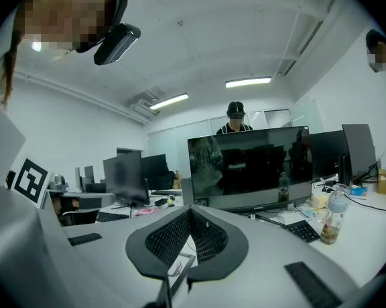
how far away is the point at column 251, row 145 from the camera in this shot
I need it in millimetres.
About 407 millimetres.
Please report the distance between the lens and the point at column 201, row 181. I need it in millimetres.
Approximately 461 millimetres.
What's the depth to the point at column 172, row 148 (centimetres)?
Around 348.5 centimetres.
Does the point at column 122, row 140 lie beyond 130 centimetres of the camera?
yes
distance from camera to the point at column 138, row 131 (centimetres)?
I'd say 360.9 centimetres.
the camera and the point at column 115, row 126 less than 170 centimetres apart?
no
